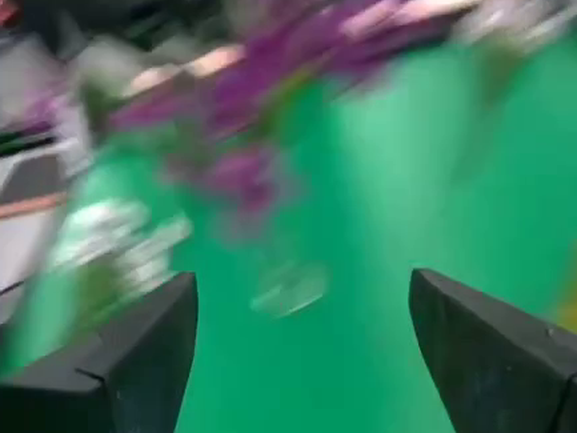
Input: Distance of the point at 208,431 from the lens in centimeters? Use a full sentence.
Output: Measured from the camera, the point at 208,431 is 34.2 centimetres away.
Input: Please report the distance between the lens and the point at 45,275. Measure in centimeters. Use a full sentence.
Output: The picture puts the point at 45,275 at a depth of 52.5 centimetres.
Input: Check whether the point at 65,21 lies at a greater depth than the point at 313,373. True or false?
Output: True.
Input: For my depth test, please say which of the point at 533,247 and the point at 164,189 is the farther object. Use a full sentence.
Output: Between the point at 164,189 and the point at 533,247, the one that lies farther from the camera is the point at 164,189.
